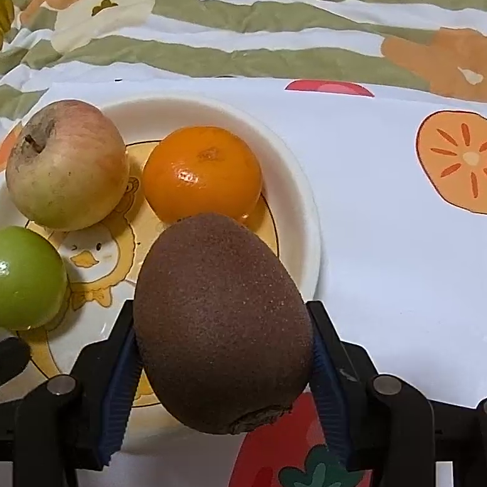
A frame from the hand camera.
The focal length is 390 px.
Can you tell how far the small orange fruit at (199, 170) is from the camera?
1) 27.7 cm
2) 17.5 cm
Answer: 2) 17.5 cm
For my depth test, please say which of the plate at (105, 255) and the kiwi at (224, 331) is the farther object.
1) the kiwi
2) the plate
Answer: 2) the plate
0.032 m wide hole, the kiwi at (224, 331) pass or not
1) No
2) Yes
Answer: 1) No
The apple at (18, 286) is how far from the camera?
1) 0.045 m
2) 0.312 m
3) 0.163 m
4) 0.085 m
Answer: 3) 0.163 m
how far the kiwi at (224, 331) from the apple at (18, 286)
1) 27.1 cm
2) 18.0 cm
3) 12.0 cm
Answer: 3) 12.0 cm
